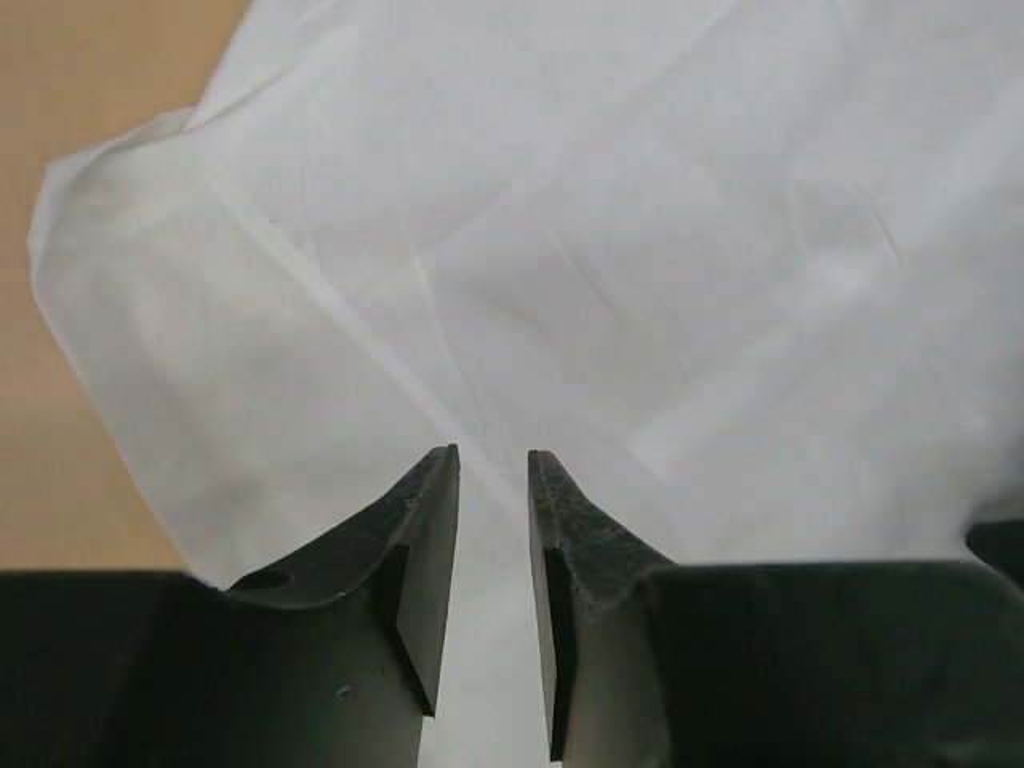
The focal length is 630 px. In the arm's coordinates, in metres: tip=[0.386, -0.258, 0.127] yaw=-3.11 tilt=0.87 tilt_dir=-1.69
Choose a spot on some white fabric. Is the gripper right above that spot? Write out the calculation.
White fabric: at (695, 247)
Where the gripper would land: (456, 425)
Gap right in the image ≈ 0.101 m
Gap up in the image ≈ 0.073 m
Image right, in the arm's axes = (cos(yaw), sin(yaw)) = (cos(-3.11), sin(-3.11)) = (-1.000, -0.032)
Image up, in the arm's axes = (-sin(yaw), cos(yaw)) = (0.032, -1.000)
Move = gap right × image right + gap up × image up = 0.101 × (-1.000, -0.032) + 0.073 × (0.032, -1.000) = (-0.099, -0.076) m
Goal = tip + move = (0.386, -0.258) + (-0.099, -0.076) = (0.287, -0.334) m
Distance to move = √((-0.099)² + (-0.076)²) = 0.125 m
Lined up (within 0.02 m)? 0.125 ≥ 0.02, so no
